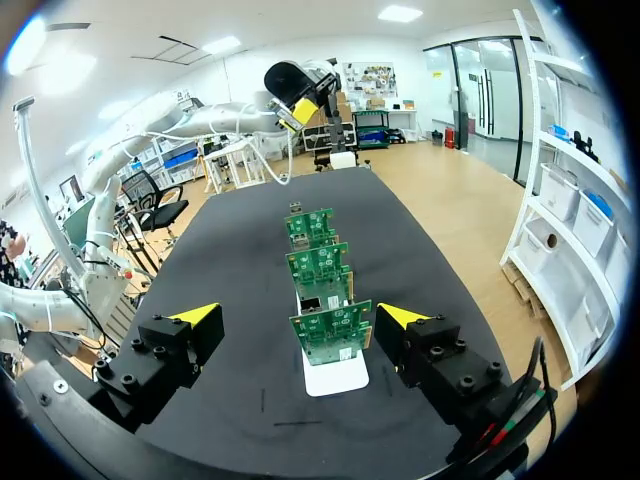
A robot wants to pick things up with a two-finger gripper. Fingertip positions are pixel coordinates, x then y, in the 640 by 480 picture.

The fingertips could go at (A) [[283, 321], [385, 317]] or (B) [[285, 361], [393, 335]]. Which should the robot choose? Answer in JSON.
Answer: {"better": "A", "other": "misses"}

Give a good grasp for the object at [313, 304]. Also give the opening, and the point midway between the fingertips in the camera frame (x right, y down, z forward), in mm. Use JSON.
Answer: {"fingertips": [[287, 334], [376, 309]], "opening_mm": 79, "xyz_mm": [21, 75, 166]}

